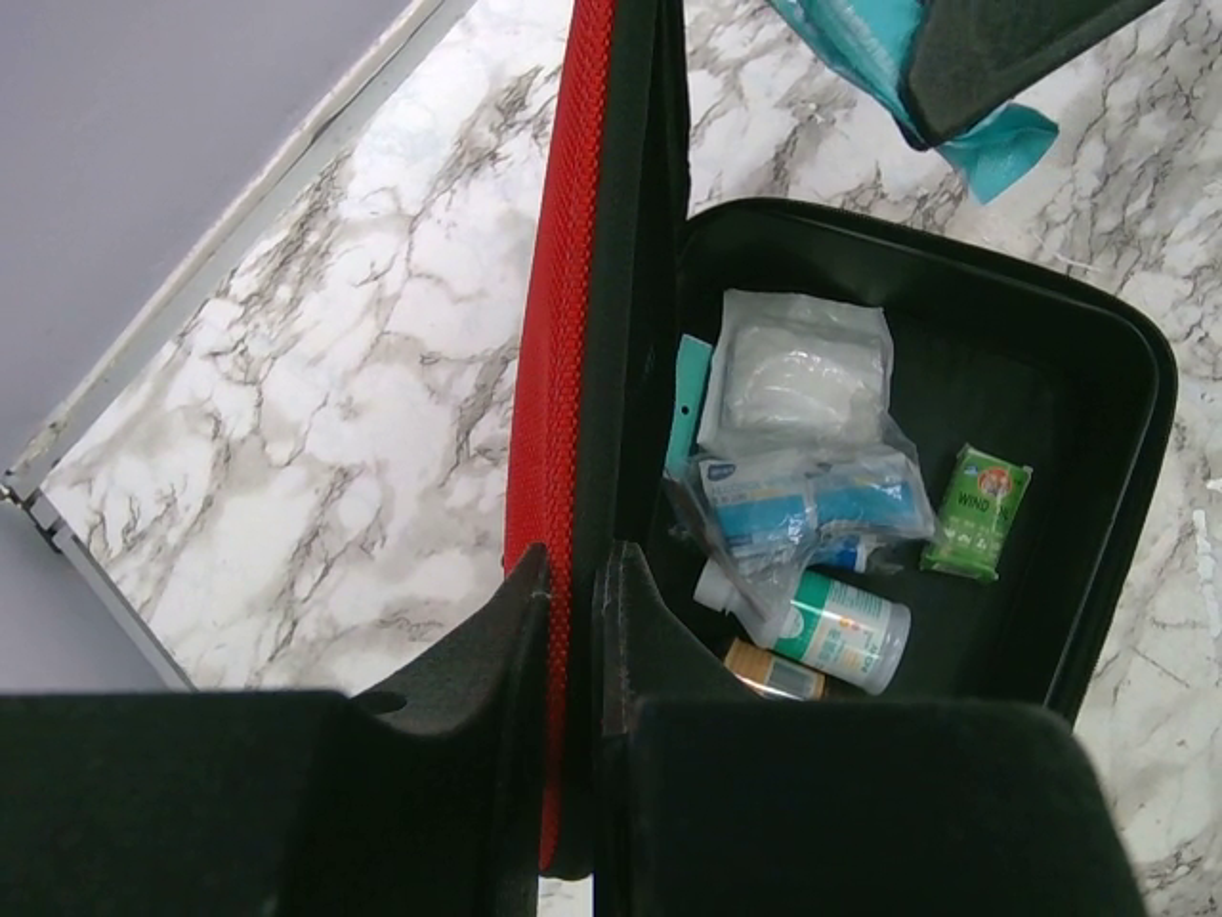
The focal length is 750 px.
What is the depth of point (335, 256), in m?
0.49
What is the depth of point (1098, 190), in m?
0.41
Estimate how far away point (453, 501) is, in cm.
44.9
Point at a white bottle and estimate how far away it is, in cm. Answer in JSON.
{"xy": [842, 631], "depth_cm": 34.8}
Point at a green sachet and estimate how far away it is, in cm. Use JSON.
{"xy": [986, 488], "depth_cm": 36.6}
